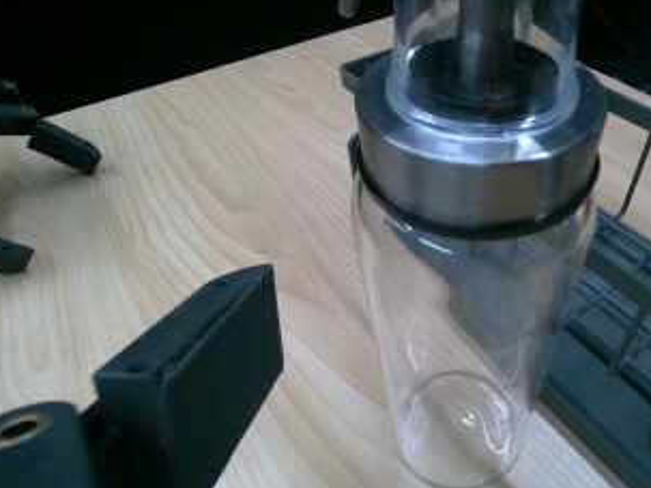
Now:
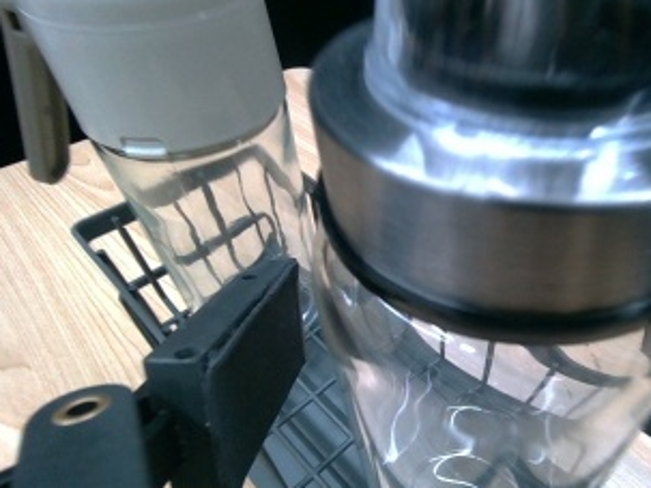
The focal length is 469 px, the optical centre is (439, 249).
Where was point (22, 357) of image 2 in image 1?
[248, 204]
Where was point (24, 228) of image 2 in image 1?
[230, 115]
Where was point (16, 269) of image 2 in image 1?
[230, 143]
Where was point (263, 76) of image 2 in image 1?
out of view
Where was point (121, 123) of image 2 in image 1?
out of view
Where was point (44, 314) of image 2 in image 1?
[258, 176]
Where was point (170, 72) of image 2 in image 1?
out of view
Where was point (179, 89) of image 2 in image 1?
out of view
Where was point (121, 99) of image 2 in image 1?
out of view
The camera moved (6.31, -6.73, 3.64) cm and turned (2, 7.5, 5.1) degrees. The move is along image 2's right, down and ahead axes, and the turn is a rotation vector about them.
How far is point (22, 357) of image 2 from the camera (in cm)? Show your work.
In image 1: (248, 204)
Lens distortion: small
With the camera's turn undone = (248, 204) rotated by (-2, -7.5, -5.1) degrees = (170, 239)
Parallax in x = 170 − 22 = 148 px
Pixels from centre = 170 − 439 = -269 px
Depth = (focal length × move right − pixels from centre × move ahead) / parallax = (469 × 6.31 − (-269) × 3.64) / 148 = (2959.39 − (-979.16)) / 148 = 3938.55 / 148 = 26.6 cm
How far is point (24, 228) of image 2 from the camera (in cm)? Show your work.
In image 1: (230, 115)
Lens distortion: small
With the camera's turn undone = (230, 115) rotated by (-2, -7.5, -5.1) degrees = (142, 147)
Parallax in x = 142 − 24 = 118 px
Pixels from centre = 142 − 439 = -297 px
Depth = (focal length × move right − pixels from centre × move ahead) / parallax = (469 × 6.31 − (-297) × 3.64) / 118 = (2959.39 − (-1081.08)) / 118 = 4040.47 / 118 = 34.2 cm
